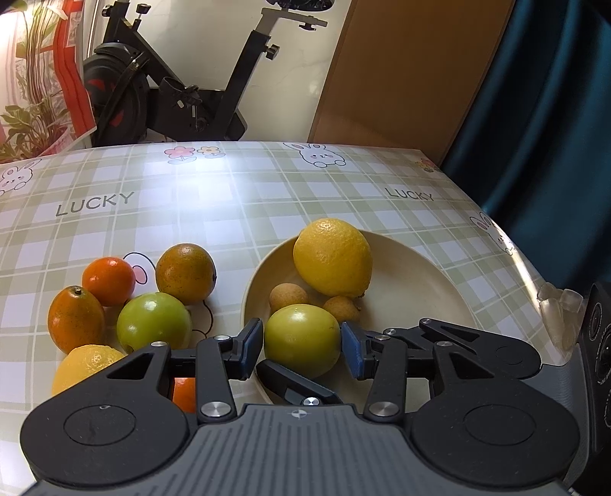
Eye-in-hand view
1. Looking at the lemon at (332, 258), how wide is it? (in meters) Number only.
0.058
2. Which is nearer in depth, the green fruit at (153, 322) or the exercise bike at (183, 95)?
green fruit
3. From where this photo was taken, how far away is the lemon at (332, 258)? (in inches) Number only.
7.5
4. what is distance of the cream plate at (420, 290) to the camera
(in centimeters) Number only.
24.2
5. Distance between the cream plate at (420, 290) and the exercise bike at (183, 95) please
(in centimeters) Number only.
77.4
